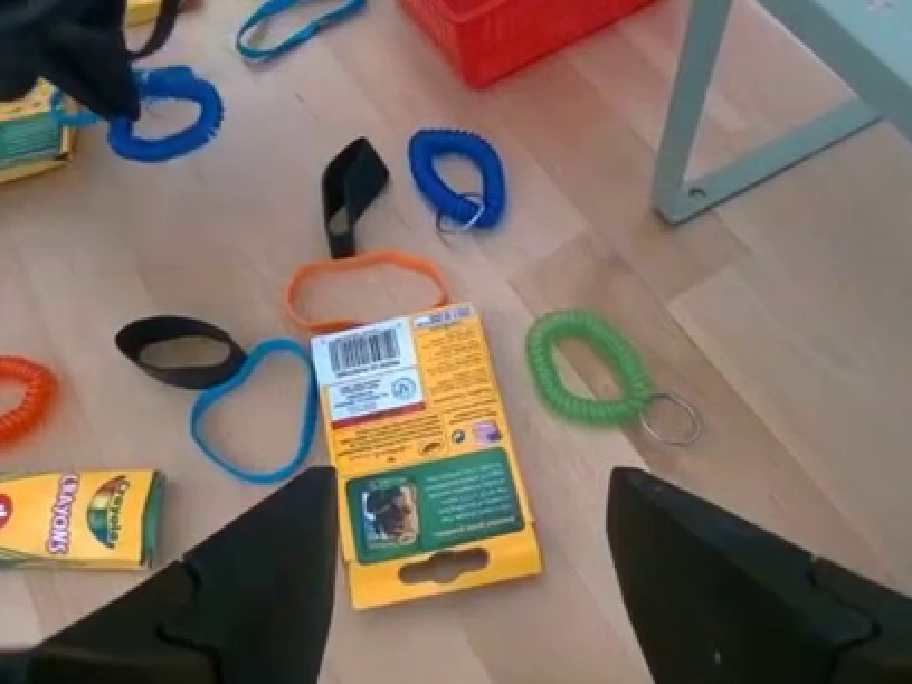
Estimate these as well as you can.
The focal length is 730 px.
If one arm comes in from the left edge of the photo and another from the right, which arm is nearer to the yellow-and-green crayon box at (x=43, y=517), right or left?
left
To push the green coil away from the gripper, which side of it should your hand go on, right or left, as seen from the camera?
left
From the camera's point of view, which way should the gripper move to get away from the green coil, right or left?
left
